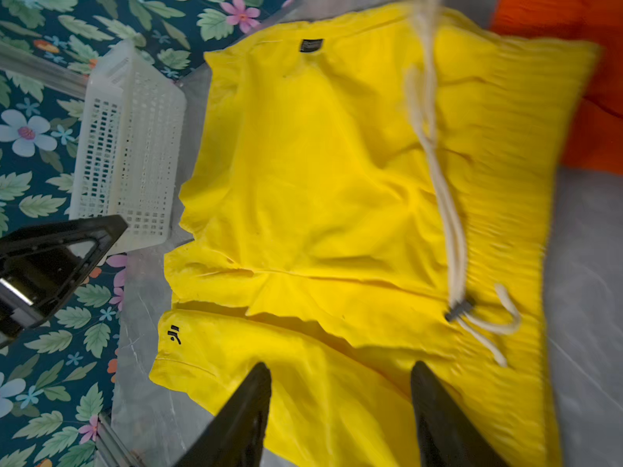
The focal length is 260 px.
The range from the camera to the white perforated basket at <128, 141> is 0.441m.
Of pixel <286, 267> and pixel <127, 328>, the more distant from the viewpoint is pixel <127, 328>.
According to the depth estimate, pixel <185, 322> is 0.425m from the camera.
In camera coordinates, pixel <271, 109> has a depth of 0.357m.
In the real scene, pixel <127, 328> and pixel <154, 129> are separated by 0.434m, point to point.
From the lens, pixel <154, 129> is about 0.479m away.
